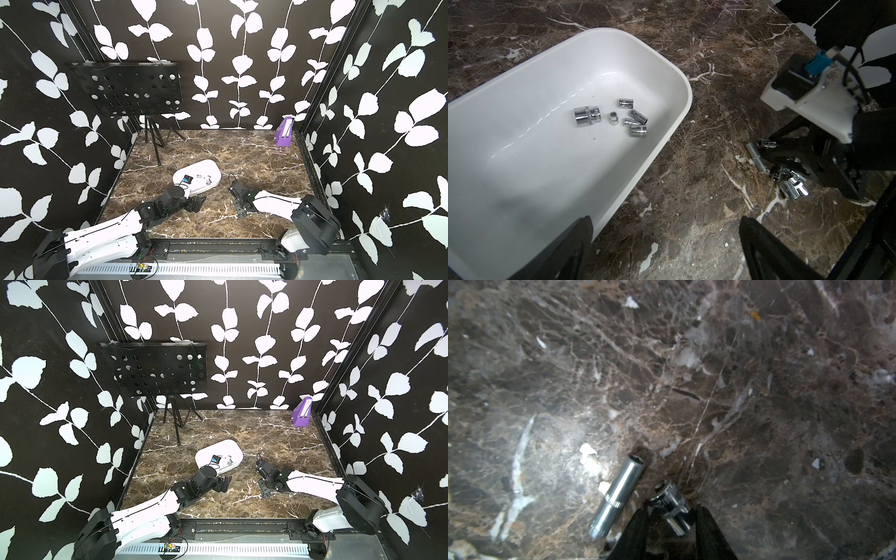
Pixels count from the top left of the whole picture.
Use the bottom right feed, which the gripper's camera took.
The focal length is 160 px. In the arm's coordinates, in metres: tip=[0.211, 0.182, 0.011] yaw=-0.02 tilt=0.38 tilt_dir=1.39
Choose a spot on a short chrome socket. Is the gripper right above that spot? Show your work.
Short chrome socket: pixel (671, 498)
Going straight down, the gripper lands at: (670, 513)
Gap right in the image ~ 0.000 m
Gap up in the image ~ 0.011 m
Image right, in the arm's axes = (cos(yaw), sin(yaw)) = (cos(-0.02), sin(-0.02)) = (1.000, -0.020)
Image up, in the arm's axes = (-sin(yaw), cos(yaw)) = (0.020, 1.000)
Move = gap right * image right + gap up * image up = 0.000 * (1.000, -0.020) + 0.011 * (0.020, 1.000) = (0.000, 0.011) m
Target = tip + move = (0.211, 0.182) + (0.000, 0.011) = (0.211, 0.193) m
Length of the move = sqrt(0.000**2 + 0.011**2) = 0.011 m
Lined up (within 0.02 m)? 0.011 < 0.02, so yes
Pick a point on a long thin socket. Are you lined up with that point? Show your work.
Long thin socket: pixel (617, 498)
Going straight down, the gripper lands at: (670, 513)
Gap right in the image ~ -0.029 m
Gap up in the image ~ 0.012 m
Image right, in the arm's axes = (cos(yaw), sin(yaw)) = (cos(-0.02), sin(-0.02)) = (1.000, -0.020)
Image up, in the arm's axes = (-sin(yaw), cos(yaw)) = (0.020, 1.000)
Move = gap right * image right + gap up * image up = -0.029 * (1.000, -0.020) + 0.012 * (0.020, 1.000) = (-0.029, 0.013) m
Target = tip + move = (0.211, 0.182) + (-0.029, 0.013) = (0.182, 0.195) m
Length of the move = sqrt((-0.029)**2 + 0.013**2) = 0.032 m
Lined up (within 0.02 m)? 0.032 >= 0.02, so no
